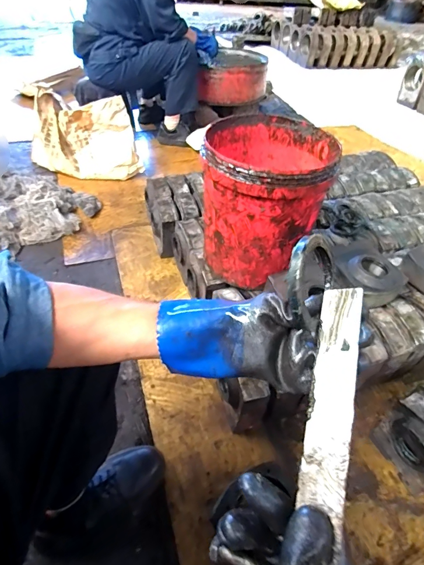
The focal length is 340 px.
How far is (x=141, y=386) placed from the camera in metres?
0.92

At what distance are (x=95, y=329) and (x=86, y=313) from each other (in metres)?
0.02

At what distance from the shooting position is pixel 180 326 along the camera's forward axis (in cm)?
37.9

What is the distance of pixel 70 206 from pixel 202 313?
1358 millimetres

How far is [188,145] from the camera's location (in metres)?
2.15

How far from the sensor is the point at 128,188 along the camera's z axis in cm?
172.5

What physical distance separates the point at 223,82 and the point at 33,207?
1.38 m

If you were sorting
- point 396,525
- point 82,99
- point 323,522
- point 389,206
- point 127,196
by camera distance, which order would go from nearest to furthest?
point 323,522 → point 396,525 → point 389,206 → point 127,196 → point 82,99

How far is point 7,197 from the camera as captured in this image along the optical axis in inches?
58.03

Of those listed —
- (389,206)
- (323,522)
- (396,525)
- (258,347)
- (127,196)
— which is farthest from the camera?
(127,196)

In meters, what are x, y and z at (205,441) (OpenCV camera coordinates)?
(-0.016, 0.384, 0.823)

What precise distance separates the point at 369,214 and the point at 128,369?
1020 mm

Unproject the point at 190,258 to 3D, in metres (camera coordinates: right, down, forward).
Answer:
(-0.069, -0.075, 1.077)

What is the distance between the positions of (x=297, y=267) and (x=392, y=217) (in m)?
1.19

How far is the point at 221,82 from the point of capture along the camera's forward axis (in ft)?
6.78

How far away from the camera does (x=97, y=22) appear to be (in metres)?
1.68

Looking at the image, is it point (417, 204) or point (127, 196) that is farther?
point (127, 196)

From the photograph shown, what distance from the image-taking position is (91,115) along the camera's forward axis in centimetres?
169.2

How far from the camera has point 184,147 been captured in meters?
2.17

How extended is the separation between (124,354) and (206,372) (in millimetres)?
95

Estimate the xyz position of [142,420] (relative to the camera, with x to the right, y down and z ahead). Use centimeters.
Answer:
(-17.6, 34.6, 85.0)

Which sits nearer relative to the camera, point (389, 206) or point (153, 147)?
point (389, 206)

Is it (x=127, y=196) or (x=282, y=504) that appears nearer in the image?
(x=282, y=504)
